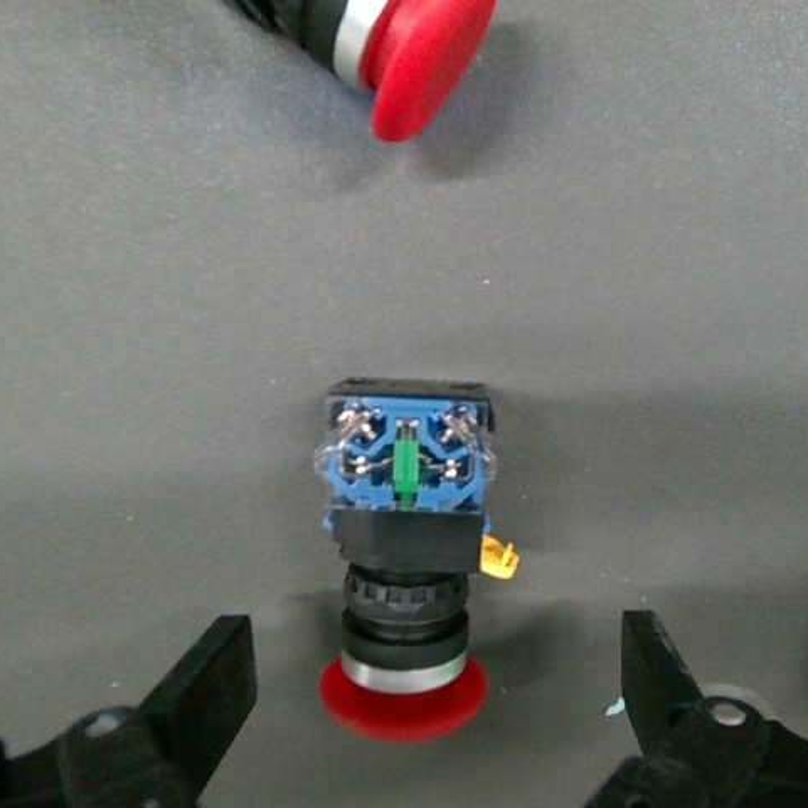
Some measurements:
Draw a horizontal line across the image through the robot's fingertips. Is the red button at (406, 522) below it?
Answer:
no
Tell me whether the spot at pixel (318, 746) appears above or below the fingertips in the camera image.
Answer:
below
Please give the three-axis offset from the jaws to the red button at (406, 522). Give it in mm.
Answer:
5 mm left, then 41 mm up, then 24 mm back
